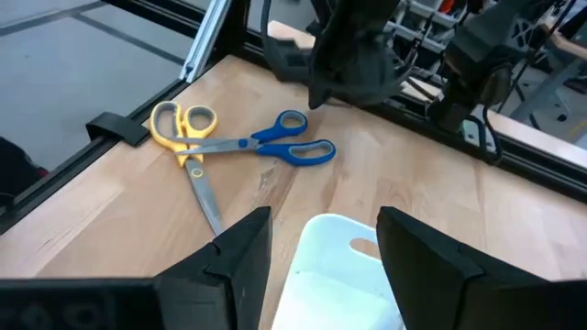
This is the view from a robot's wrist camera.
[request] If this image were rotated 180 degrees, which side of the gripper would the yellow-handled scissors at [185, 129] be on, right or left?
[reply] Right
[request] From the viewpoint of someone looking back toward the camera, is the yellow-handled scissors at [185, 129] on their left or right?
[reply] Right
